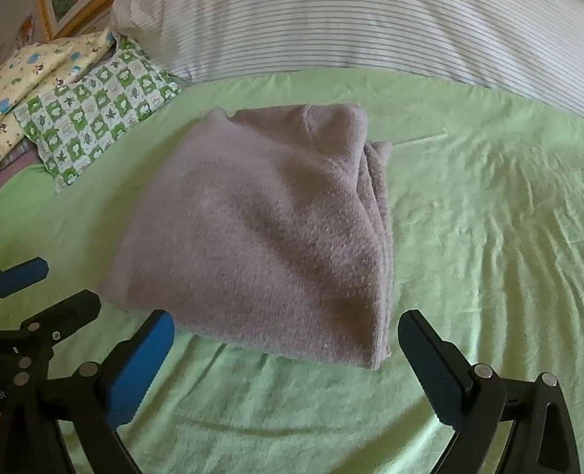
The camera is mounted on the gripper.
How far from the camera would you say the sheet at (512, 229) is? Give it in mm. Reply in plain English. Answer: The sheet at (512, 229) has a depth from the camera of 201 mm.
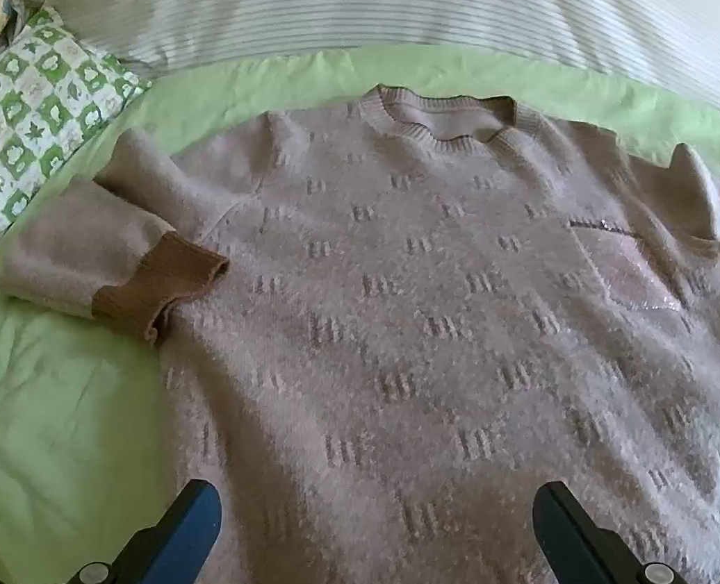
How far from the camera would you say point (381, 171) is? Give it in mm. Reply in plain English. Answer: Point (381, 171) has a depth from the camera of 341 mm.
